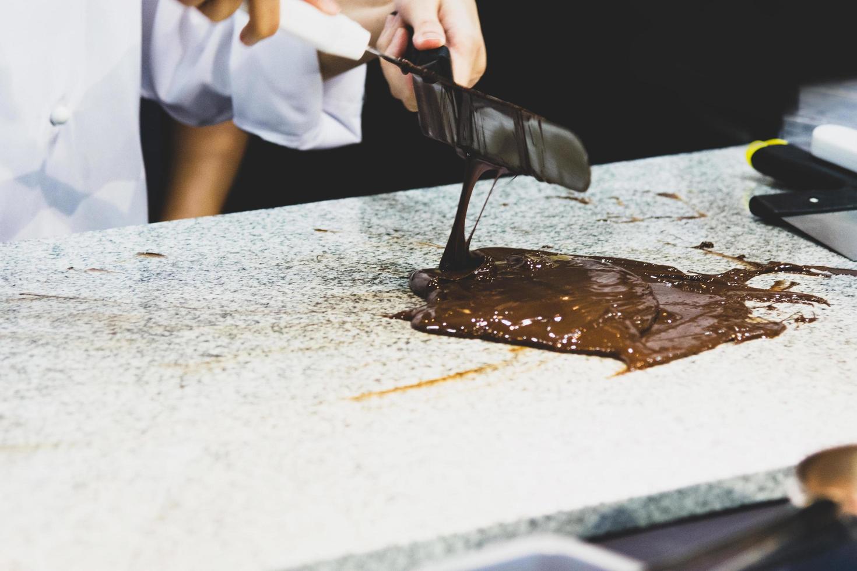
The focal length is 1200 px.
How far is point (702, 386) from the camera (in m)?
0.905
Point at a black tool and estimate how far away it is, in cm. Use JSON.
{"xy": [491, 125], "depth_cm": 102.5}
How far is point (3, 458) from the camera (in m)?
0.825
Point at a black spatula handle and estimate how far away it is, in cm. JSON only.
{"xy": [431, 60], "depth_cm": 112.6}
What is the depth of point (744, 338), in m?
0.968
